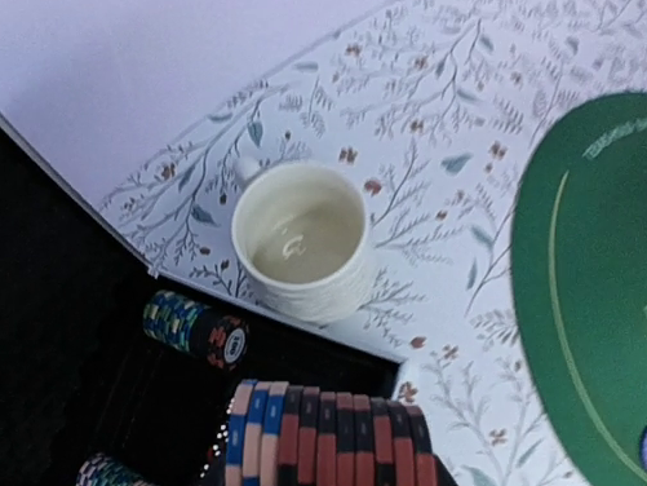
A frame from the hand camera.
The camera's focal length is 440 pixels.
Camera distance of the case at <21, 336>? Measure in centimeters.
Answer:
It's 20.1 centimeters away.
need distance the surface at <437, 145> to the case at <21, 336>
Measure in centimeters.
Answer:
Close to 36.4 centimeters.
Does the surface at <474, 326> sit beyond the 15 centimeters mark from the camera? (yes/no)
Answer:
Yes
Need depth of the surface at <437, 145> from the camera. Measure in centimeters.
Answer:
Close to 39.5 centimeters.
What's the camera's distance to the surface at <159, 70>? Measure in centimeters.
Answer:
Close to 35.6 centimeters.
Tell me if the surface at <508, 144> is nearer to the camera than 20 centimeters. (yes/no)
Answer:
No
